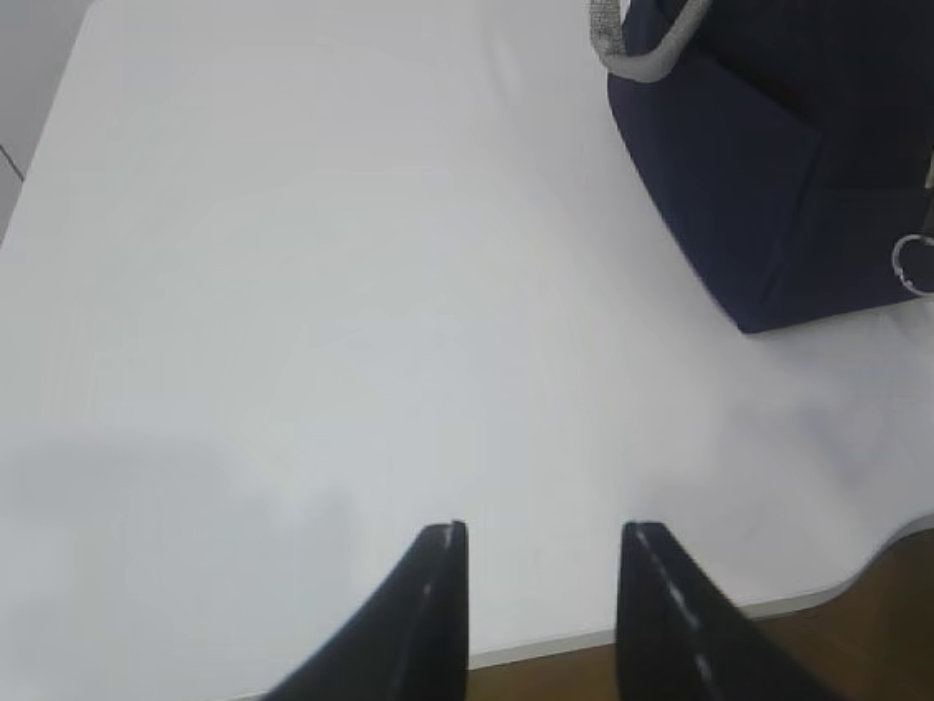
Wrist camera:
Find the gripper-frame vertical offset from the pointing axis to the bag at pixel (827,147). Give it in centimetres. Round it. up: 4 cm
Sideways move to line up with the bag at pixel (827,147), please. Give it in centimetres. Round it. right: 12 cm
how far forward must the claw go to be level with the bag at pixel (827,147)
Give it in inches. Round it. approximately 9 in
